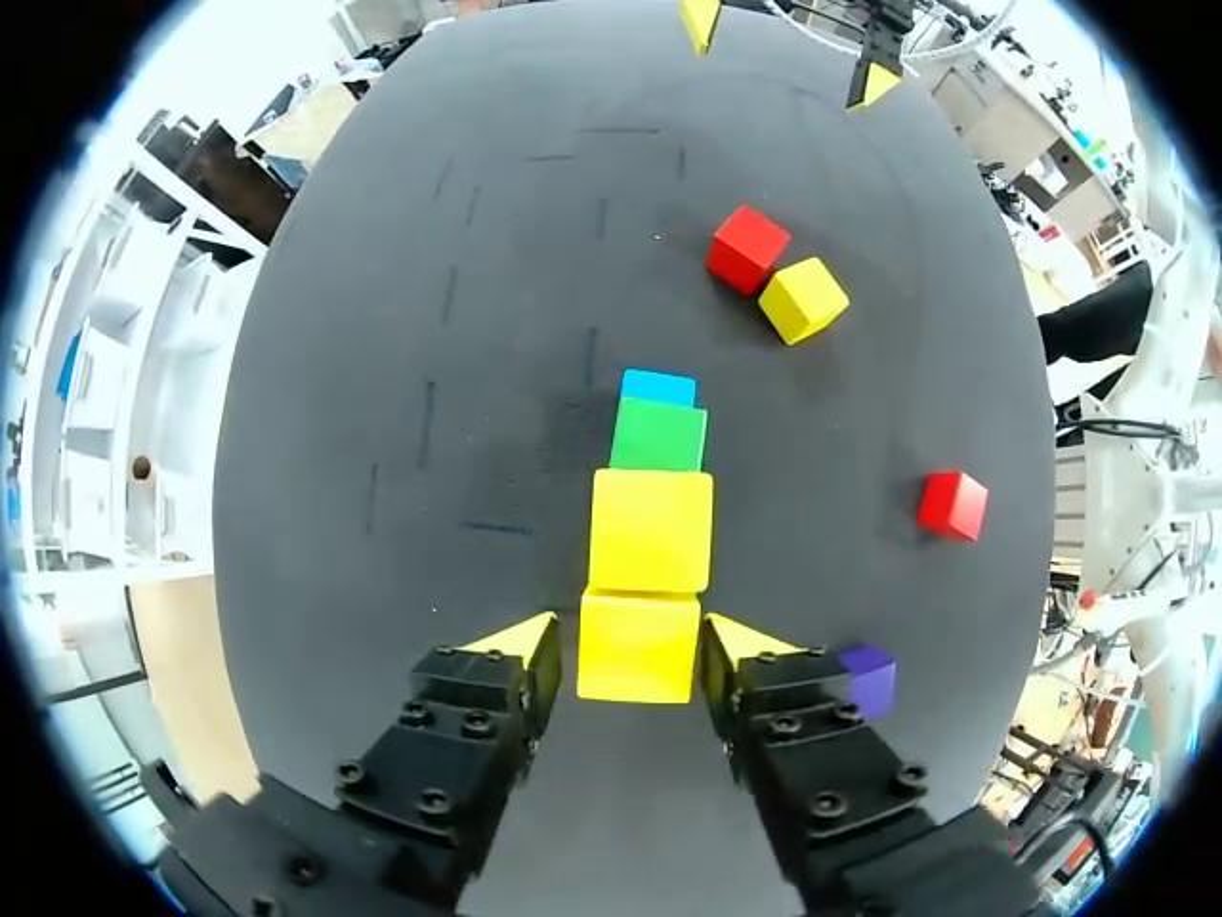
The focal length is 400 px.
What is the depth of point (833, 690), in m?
0.067
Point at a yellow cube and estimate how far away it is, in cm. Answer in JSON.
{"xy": [804, 297], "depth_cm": 16.5}
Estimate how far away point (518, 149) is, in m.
0.207
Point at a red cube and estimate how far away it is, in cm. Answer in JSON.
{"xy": [749, 243], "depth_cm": 16.9}
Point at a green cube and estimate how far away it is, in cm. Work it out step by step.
Position in the image: (659, 438)
Opposite edges: (616, 431), (703, 444)
Apparent span = √((703 - 616)² + (444 - 431)²) = 88 px
Real span ≈ 2.9 cm
Distance from the camera = focal length · real span / apparent span = 400 · 2.9 / 88 = 13.2 cm
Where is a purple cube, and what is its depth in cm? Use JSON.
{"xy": [871, 686], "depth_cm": 15.1}
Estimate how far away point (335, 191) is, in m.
0.206
